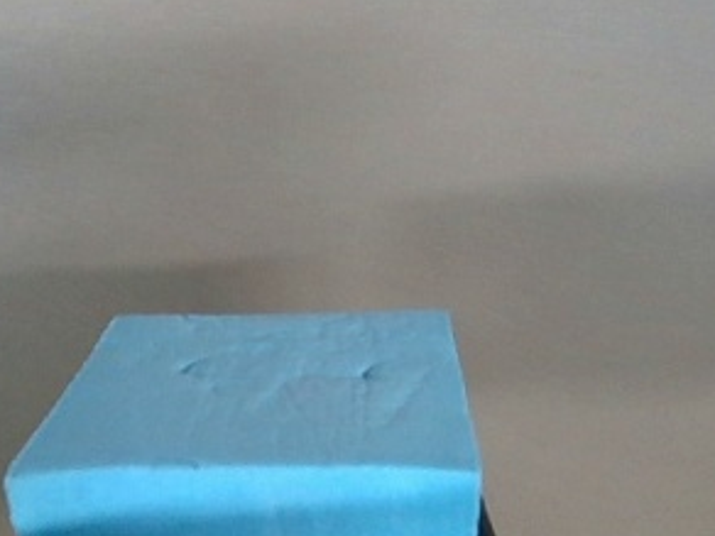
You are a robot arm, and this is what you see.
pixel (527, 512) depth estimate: 293 mm
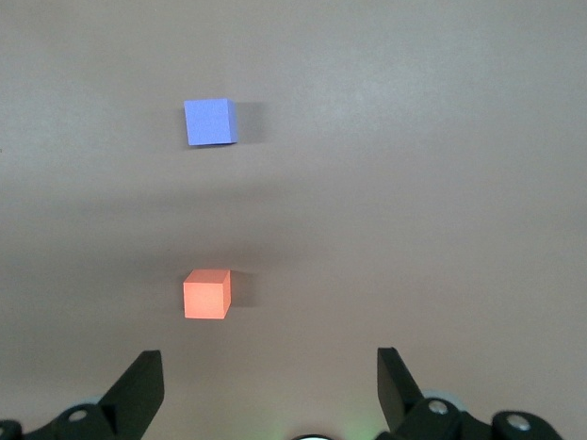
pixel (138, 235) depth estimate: 605 mm
